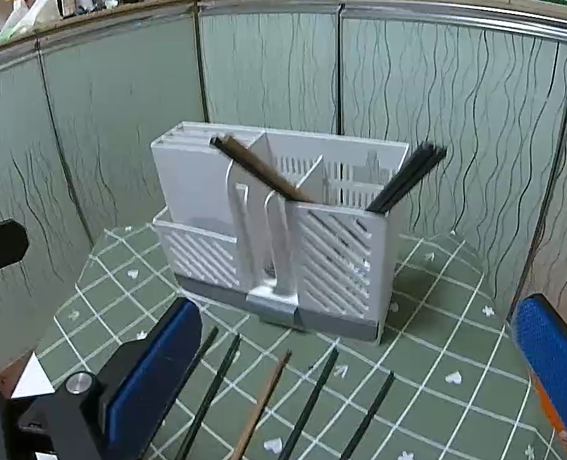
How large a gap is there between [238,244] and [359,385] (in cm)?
19.4

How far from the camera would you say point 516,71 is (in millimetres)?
579

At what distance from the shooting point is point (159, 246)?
60.6 cm

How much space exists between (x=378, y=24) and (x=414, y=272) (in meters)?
0.533

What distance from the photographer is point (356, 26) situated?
2.456 ft

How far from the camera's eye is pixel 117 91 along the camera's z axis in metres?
0.960

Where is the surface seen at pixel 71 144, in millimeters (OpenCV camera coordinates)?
(-565, -205, 893)

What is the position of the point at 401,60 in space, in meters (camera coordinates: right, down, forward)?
(0.238, -0.353, 0.727)

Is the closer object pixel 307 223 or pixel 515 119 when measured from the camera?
pixel 307 223

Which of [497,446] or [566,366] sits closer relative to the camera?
[566,366]

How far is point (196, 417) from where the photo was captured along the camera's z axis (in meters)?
0.364

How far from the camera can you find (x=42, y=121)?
0.795 meters

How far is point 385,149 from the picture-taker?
372mm

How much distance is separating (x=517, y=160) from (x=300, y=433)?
2.125 feet

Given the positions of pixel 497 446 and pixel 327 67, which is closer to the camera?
pixel 497 446

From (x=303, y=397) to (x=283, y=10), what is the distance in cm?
84.7

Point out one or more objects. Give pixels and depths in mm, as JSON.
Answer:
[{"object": "green mat", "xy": [423, 398], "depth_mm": 359}]

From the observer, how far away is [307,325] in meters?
0.436
